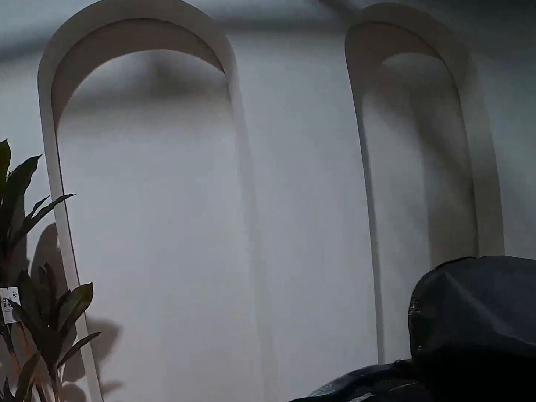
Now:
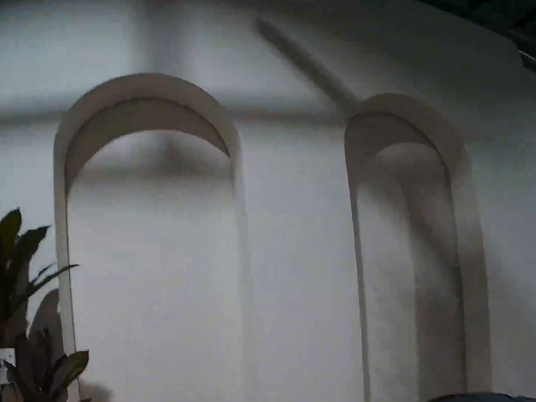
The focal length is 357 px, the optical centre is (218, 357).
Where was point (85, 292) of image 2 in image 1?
[83, 226]
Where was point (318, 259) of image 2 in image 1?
[324, 174]
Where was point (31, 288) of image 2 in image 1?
[27, 223]
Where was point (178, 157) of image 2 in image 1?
[169, 77]
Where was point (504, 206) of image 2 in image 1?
[515, 119]
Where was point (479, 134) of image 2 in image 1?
[484, 46]
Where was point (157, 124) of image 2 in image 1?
[144, 45]
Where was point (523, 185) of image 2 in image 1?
[532, 99]
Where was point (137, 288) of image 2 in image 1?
[136, 217]
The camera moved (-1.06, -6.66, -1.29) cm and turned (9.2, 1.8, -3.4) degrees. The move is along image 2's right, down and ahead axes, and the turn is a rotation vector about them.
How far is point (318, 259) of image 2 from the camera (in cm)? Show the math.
Same point in image 1: (324, 174)
Lens distortion: too large to triangulate
Depth ≈ 155.8 cm
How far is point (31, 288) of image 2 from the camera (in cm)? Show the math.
Same point in image 1: (27, 223)
Lens distortion: too large to triangulate
Depth ≈ 121.5 cm
